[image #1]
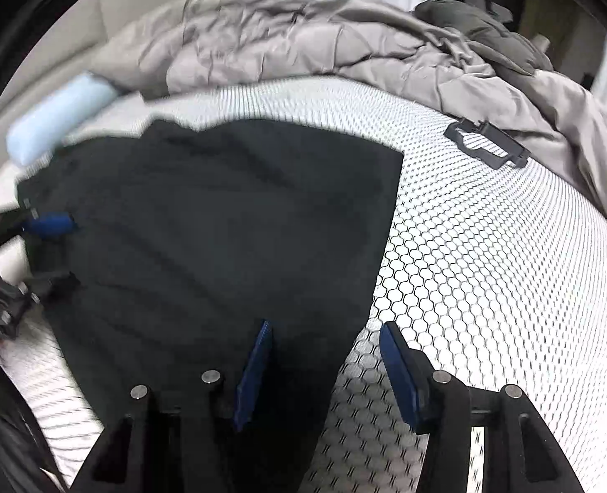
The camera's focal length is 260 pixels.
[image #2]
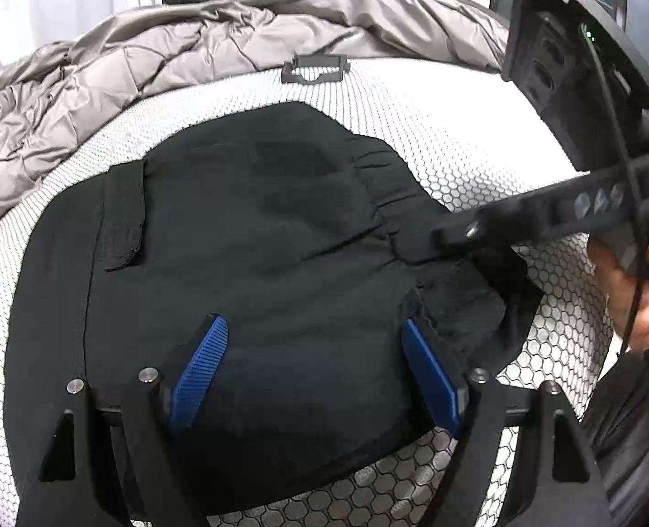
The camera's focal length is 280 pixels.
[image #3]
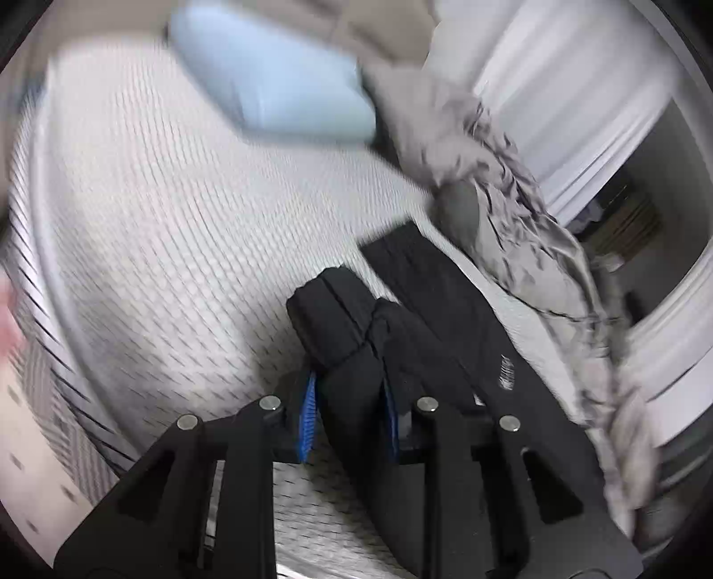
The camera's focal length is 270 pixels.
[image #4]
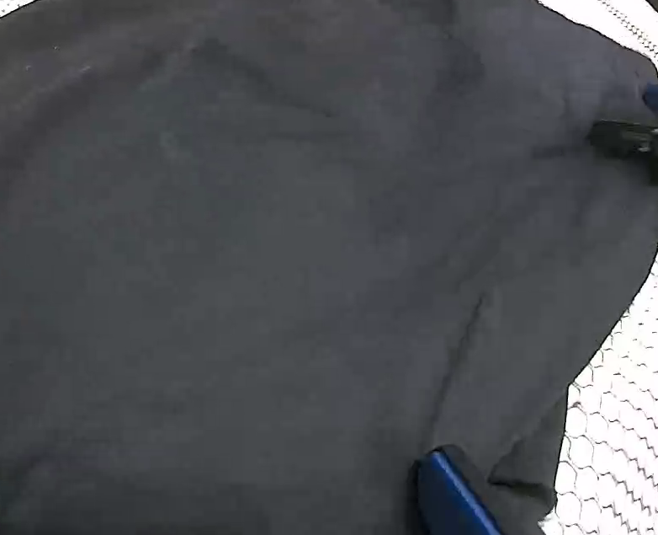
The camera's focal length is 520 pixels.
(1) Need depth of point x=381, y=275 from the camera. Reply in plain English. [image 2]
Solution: Along the camera's viewing axis, point x=381, y=275 is 5.4 in out.
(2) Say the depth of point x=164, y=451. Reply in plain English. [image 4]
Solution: The depth of point x=164, y=451 is 4.8 in.
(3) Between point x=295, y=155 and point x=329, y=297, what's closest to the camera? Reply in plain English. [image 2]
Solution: From the camera's viewpoint, the closer of point x=295, y=155 and point x=329, y=297 is point x=329, y=297.
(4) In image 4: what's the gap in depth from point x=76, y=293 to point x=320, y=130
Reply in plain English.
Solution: From the camera, point x=320, y=130 is more distant than point x=76, y=293 by 2.4 in.
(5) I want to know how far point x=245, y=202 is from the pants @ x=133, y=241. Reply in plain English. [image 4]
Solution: The distance from point x=245, y=202 to the pants @ x=133, y=241 is 1.6 in.
